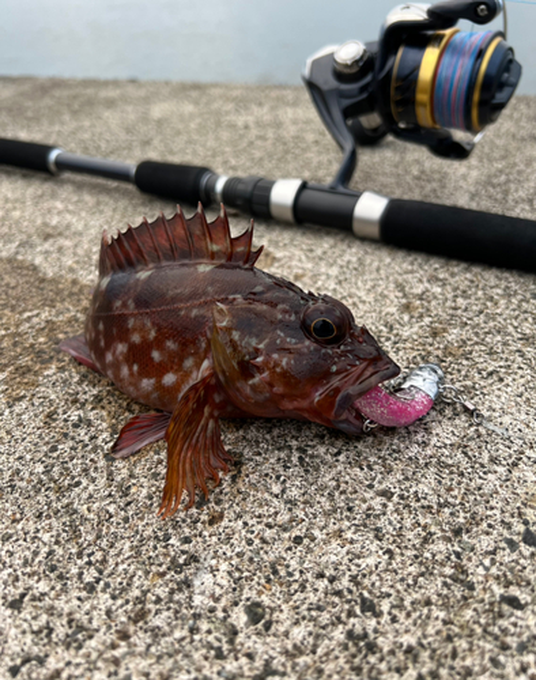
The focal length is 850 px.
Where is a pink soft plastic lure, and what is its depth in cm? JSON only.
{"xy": [403, 399], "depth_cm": 29.4}
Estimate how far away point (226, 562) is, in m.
0.263
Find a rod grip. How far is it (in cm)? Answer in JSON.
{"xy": [172, 181], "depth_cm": 47.6}
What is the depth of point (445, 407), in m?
0.308
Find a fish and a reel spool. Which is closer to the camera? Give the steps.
Fish: at (218, 346), depth ≈ 27.5 cm
Reel spool: at (453, 80), depth ≈ 39.4 cm
Depths: 27.5 < 39.4
Answer: fish
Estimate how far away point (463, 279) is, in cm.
39.0
